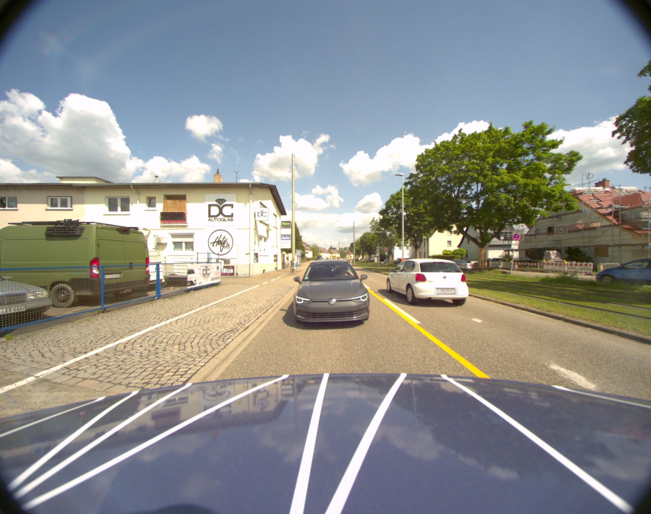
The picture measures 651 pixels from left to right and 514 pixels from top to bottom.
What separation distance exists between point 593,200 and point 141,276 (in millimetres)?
41990

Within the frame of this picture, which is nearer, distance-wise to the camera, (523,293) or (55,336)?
(55,336)

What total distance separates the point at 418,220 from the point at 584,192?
19007mm

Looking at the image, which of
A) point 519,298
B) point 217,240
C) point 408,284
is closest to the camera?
point 408,284

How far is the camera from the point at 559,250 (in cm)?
2867

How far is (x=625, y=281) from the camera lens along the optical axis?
11.7 meters

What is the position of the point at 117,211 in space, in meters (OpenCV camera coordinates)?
(-16.60, -3.80, 18.12)

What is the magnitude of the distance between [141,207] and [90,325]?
16.1m

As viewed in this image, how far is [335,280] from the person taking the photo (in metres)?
6.86

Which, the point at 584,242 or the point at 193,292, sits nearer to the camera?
the point at 193,292

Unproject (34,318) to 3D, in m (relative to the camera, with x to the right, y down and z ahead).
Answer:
(-5.98, 1.20, 4.68)

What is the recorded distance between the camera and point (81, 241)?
6650 millimetres

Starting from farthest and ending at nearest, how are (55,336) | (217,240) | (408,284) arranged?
(217,240) > (408,284) > (55,336)

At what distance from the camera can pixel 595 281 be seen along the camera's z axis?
38.2 ft

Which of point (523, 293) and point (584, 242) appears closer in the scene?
point (523, 293)

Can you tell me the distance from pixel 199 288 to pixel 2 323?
6.09 m

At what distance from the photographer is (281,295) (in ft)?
33.9

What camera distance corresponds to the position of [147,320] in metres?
5.98

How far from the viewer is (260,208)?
2001cm

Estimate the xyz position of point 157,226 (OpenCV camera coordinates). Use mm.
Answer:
(-13259, -2627, 17886)

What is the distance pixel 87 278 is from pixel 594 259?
1597 inches

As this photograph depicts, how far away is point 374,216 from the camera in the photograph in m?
57.1

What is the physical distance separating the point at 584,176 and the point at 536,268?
1108 cm
